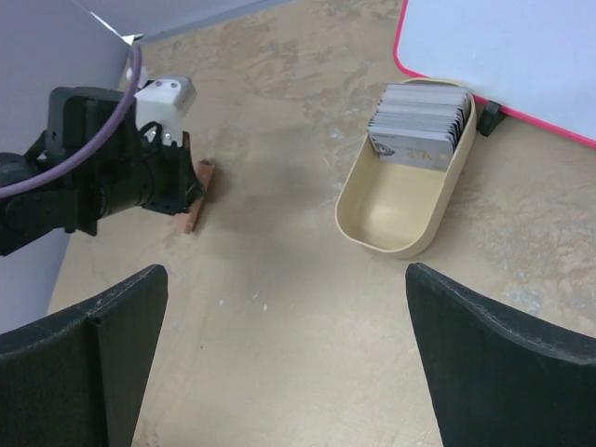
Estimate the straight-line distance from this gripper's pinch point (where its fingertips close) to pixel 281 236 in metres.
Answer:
0.366

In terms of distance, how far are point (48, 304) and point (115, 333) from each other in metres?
0.791

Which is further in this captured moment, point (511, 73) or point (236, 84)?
point (236, 84)

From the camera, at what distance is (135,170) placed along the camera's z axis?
0.399m

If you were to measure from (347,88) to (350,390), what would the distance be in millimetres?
368

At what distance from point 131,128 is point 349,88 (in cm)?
28.5

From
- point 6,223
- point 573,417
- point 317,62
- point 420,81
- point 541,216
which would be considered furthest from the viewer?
point 317,62

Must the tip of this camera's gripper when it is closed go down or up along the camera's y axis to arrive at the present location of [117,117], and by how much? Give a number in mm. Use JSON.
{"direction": "up", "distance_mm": 110}

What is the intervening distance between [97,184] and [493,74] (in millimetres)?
389

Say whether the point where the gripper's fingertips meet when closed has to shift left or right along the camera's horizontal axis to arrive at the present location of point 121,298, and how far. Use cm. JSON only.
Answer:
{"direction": "left", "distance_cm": 4.3}

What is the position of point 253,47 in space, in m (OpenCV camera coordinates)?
(-0.071, -0.280, 0.648)

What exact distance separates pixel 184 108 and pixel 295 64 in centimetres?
21.6

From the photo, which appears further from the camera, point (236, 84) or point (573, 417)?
point (236, 84)

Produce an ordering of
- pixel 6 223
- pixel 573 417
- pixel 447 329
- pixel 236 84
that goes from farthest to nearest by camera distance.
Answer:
1. pixel 236 84
2. pixel 6 223
3. pixel 447 329
4. pixel 573 417

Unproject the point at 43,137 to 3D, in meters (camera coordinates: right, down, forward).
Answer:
(-0.234, -0.079, 0.365)

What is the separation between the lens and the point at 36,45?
29.18 inches

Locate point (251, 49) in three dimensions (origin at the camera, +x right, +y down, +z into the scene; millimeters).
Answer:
(-74, -278, 649)

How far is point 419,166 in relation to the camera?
1.444 ft

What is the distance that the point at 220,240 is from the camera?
1.849ft

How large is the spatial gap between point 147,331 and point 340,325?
0.339 meters

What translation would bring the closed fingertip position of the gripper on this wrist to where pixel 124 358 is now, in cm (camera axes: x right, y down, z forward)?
(-4.3, 1.9, -4.1)

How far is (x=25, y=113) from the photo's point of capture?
0.729 m

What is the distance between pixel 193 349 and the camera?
0.533 meters

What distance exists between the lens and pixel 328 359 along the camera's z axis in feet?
1.433

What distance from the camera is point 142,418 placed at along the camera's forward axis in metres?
0.542

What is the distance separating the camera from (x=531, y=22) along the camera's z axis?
0.355 metres
